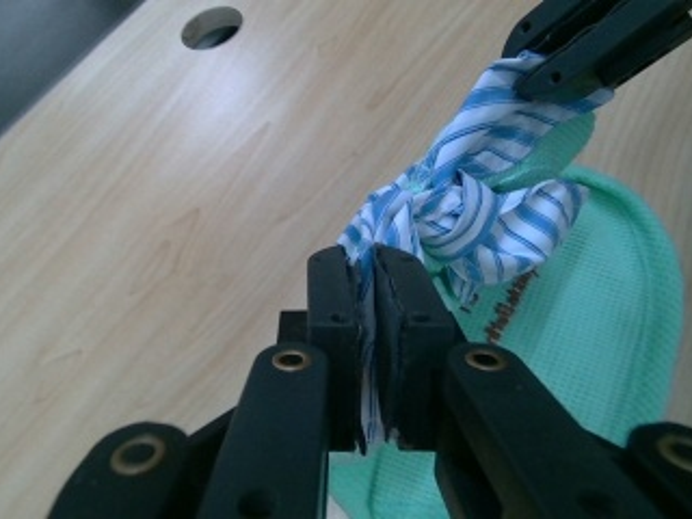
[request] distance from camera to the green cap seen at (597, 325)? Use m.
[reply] 0.203
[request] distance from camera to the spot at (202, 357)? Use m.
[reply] 0.223
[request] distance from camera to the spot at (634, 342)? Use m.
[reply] 0.199
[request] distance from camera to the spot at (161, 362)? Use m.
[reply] 0.225
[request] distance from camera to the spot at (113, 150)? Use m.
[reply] 0.300
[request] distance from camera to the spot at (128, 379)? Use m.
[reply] 0.223
